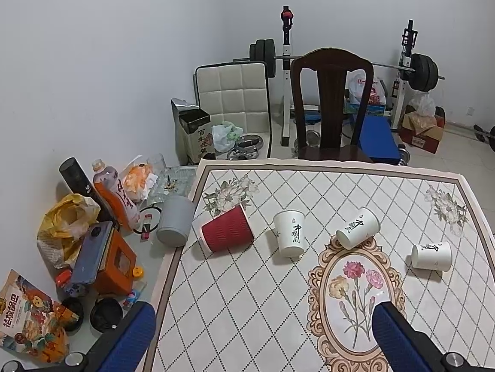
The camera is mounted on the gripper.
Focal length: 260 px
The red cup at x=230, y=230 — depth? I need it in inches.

approx. 22.5 inches

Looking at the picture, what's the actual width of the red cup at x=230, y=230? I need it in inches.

approx. 4.3 inches

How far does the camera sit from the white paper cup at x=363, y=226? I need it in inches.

approx. 22.1 inches

